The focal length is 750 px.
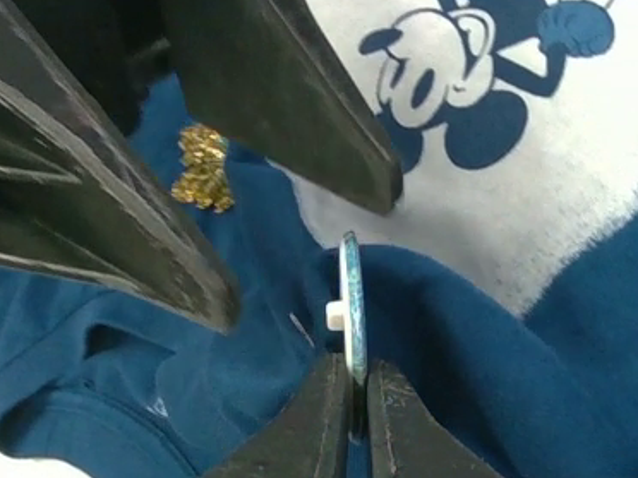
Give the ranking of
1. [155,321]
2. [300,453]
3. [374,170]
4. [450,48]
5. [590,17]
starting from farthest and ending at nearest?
[155,321], [450,48], [590,17], [374,170], [300,453]

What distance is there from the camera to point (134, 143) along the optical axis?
12.21 inches

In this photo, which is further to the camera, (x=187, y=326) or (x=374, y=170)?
(x=187, y=326)

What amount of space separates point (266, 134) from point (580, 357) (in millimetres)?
91

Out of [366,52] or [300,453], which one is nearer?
[300,453]

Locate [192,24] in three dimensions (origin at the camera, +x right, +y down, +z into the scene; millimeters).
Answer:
(-28, -48, 175)

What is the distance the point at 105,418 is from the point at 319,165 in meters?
0.142

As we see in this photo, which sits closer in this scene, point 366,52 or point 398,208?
point 398,208

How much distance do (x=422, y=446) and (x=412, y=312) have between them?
84 millimetres

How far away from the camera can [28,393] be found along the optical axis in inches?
10.99

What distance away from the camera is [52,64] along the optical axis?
0.434 ft

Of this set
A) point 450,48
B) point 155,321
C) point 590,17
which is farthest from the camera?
point 155,321

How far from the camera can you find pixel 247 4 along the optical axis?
0.156 meters

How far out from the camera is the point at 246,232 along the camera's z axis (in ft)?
0.780

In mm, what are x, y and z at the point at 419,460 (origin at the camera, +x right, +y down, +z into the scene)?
(12, 27, 89)

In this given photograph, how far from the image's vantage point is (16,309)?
0.301m

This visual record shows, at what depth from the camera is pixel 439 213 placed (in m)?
0.215

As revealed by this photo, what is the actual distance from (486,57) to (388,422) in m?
0.152

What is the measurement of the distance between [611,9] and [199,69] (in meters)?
0.116

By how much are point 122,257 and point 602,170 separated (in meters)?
0.122

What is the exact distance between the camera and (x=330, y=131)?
157 mm

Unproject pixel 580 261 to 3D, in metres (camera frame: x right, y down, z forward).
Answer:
(0.066, 0.006, 0.184)

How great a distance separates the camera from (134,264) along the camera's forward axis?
0.471ft
